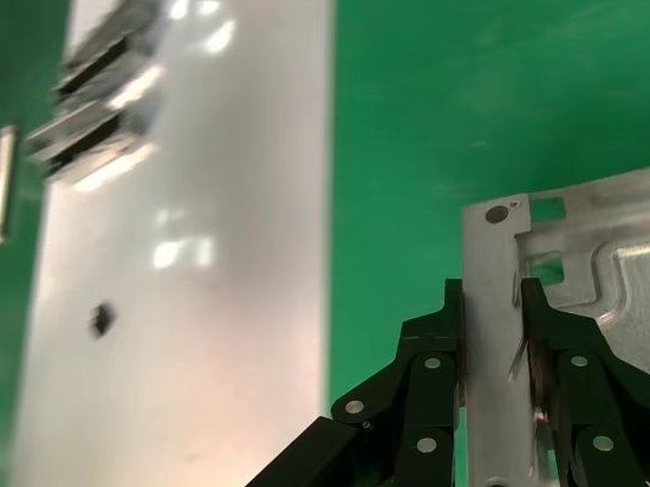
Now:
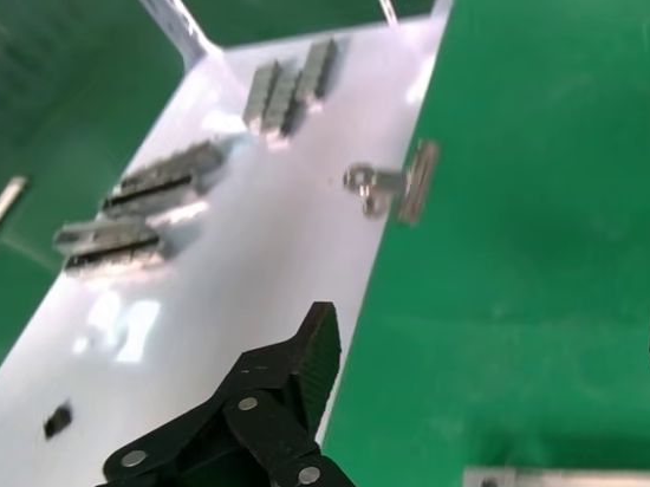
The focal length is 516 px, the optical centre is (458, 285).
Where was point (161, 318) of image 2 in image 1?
[156, 197]
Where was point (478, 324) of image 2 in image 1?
[468, 67]
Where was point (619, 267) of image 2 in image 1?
out of view
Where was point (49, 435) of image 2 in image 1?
[99, 334]
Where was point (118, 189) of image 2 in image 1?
[67, 78]
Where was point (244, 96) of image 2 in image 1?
out of view
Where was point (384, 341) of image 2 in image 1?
[367, 121]
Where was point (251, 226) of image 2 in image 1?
[210, 72]
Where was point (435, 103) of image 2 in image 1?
out of view
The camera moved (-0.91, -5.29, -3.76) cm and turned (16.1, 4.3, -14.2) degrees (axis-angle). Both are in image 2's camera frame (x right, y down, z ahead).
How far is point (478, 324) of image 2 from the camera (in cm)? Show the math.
In image 1: (468, 67)
Lens distortion: small
Without the rotation = (468, 67) rotated by (-16.1, -4.3, 14.2) degrees = (462, 226)
Shift in y = 226 - 324 = -98 px
Pixels from centre = 226 - 285 = -59 px
Depth = (focal length · move down - pixels from centre · move ahead) / shift = (516 · (-5.29) - (-59) · (-3.76)) / (-98) = (-2729.64 - 221.84) / (-98) = -2951.48 / (-98) = 30.1 cm
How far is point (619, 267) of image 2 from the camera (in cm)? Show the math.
In image 1: out of view, so can't triangulate
Estimated depth ≈ 29.6 cm
